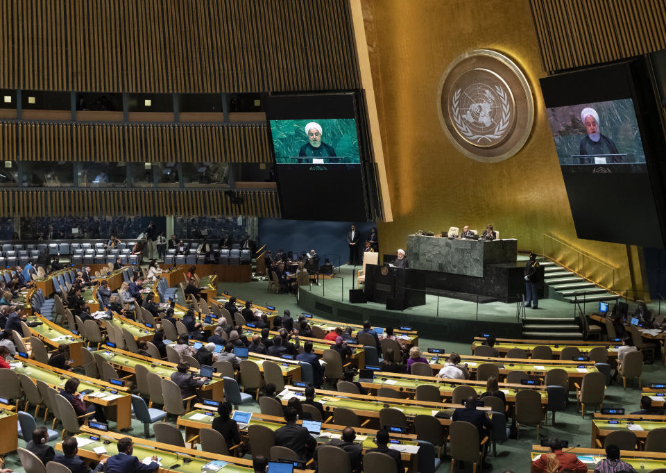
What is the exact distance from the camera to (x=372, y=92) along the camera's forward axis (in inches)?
934

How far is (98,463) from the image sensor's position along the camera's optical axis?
314 inches

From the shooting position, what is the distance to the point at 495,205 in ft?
72.3

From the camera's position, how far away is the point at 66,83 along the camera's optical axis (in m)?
25.3

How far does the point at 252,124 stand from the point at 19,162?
8318 mm

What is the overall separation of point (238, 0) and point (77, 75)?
6020mm

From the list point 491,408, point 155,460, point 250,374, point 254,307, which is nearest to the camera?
point 155,460

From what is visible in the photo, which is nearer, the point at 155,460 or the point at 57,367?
the point at 155,460

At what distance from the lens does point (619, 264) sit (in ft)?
64.4

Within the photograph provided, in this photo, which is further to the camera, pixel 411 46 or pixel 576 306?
pixel 411 46

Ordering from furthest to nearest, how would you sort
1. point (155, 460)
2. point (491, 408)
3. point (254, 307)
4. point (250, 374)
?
point (254, 307) > point (250, 374) > point (491, 408) > point (155, 460)

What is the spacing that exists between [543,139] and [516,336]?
6294mm

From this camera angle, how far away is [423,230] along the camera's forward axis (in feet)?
78.6

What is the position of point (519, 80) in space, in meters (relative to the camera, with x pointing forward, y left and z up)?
(20.53, -5.08, 4.26)

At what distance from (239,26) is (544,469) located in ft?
65.7

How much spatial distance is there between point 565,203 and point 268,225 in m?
12.6

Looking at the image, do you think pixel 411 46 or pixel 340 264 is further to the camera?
pixel 340 264

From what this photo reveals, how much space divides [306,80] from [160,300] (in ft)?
28.2

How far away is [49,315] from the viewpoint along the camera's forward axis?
60.7 ft

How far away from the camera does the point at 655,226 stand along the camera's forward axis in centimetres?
1688

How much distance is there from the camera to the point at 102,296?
1795 cm

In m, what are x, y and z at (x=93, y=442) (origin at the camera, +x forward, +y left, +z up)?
(8.45, 2.69, -2.31)

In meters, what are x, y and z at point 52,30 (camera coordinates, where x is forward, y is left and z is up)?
(25.03, 9.34, 6.83)
